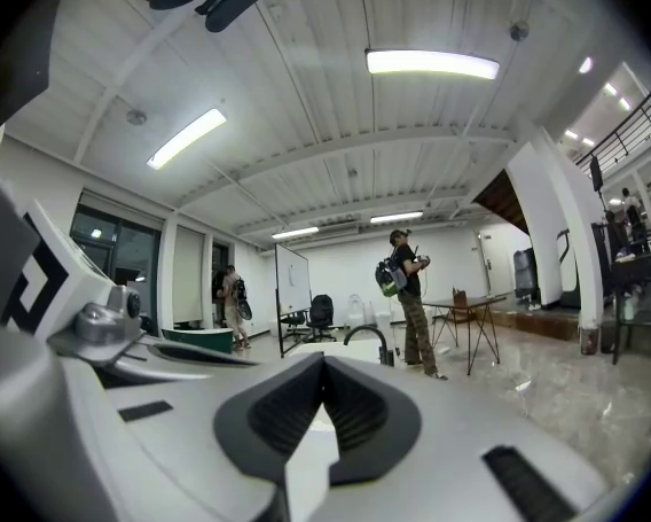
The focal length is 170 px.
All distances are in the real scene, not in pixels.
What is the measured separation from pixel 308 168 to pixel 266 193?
3.386 feet

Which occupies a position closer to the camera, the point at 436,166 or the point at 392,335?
the point at 436,166

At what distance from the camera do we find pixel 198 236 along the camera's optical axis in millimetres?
3498

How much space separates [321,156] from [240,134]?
3.582 ft

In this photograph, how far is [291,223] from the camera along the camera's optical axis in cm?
396.0

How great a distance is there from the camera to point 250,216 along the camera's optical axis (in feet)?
12.742

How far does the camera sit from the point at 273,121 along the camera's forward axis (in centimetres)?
169.0

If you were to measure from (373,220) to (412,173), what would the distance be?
130.7cm

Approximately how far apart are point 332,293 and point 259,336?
2.397 m

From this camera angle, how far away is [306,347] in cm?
144.0

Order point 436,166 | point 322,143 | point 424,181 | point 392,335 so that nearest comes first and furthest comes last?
point 322,143, point 436,166, point 424,181, point 392,335

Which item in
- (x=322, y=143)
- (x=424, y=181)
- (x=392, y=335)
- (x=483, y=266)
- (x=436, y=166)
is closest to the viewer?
(x=322, y=143)

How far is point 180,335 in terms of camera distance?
1.815 m

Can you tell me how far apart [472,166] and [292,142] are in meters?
3.202

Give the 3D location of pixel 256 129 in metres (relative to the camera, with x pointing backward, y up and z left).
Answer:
(-1.756, 1.630, 0.849)

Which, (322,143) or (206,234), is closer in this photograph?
(322,143)

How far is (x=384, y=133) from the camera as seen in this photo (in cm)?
185.3

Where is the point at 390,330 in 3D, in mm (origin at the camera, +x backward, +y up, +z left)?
(-3897, -1700, -1581)

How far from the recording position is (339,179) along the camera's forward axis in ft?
9.698

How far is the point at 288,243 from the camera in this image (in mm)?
5242

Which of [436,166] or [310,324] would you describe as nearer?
[436,166]

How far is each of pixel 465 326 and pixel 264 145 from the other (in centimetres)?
487.7

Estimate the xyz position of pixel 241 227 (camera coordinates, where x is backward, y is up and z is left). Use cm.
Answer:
(-426.4, 88.4, 221.6)
